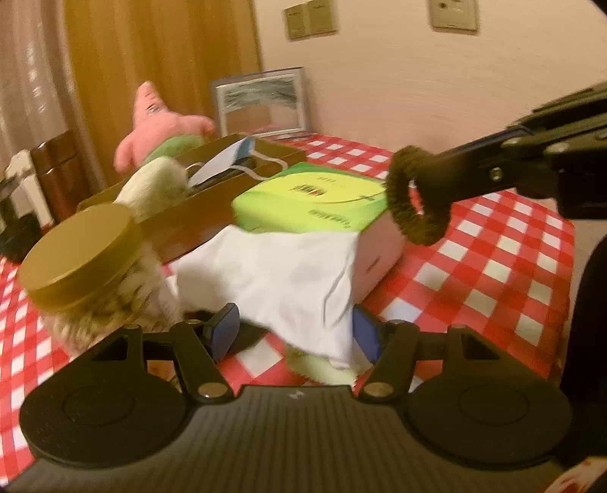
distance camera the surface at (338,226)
Roughly 0.191 m from the viewpoint.
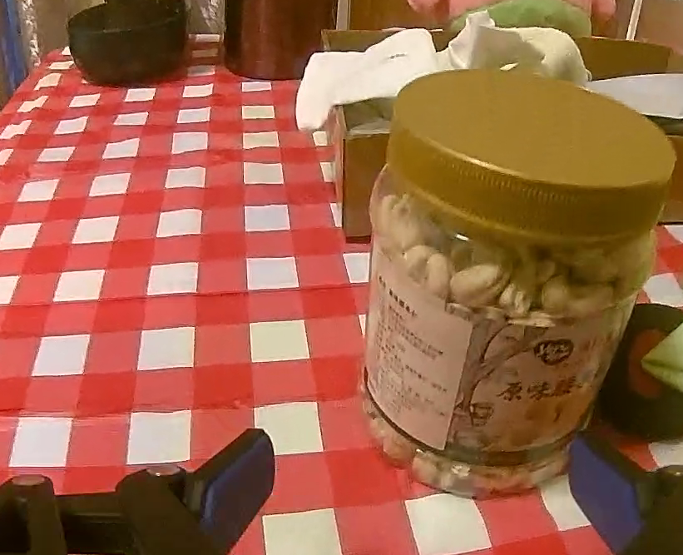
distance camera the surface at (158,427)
Roughly 0.251 m from the viewpoint.
